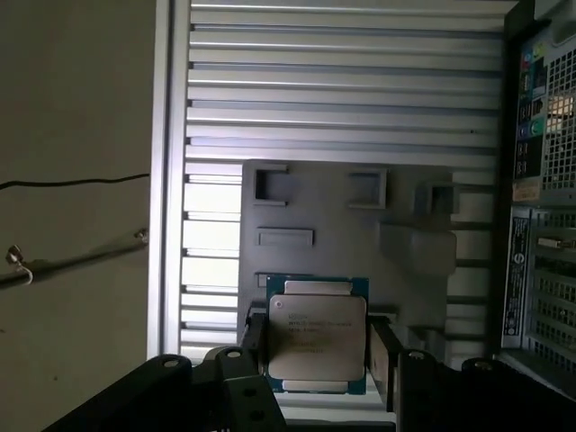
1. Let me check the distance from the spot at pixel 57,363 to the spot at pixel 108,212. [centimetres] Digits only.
57.8
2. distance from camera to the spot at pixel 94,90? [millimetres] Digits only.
1210
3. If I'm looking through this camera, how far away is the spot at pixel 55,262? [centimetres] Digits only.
53.2
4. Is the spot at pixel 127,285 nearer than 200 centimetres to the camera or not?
yes
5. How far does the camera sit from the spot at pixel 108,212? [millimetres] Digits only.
1224
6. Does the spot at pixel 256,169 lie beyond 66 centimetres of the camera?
no
